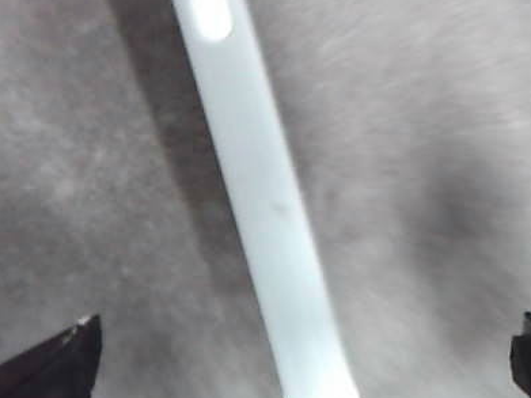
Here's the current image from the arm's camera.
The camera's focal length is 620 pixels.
I need to center on the pale handle at [262, 184]. Shift left or right?
A) right
B) left
B)
If the end effector travels 98 mm straight along where it's pointed, does it stop short of the pale handle at [262, 184]?
A) Yes
B) No
B)
